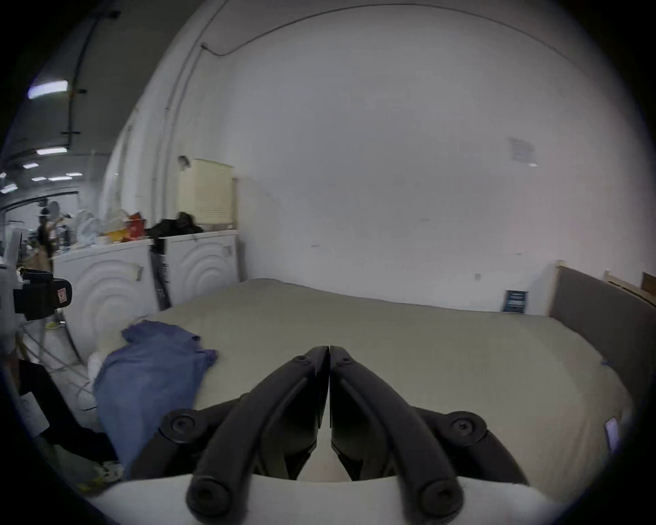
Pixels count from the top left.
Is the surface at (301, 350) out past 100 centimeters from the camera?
nope
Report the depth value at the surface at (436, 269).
about 96.3 centimeters
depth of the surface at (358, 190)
about 105.6 centimeters
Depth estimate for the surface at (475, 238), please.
about 85.6 centimeters
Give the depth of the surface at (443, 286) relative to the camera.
about 95.8 centimeters
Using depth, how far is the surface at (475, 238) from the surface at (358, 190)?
about 71.4 centimeters
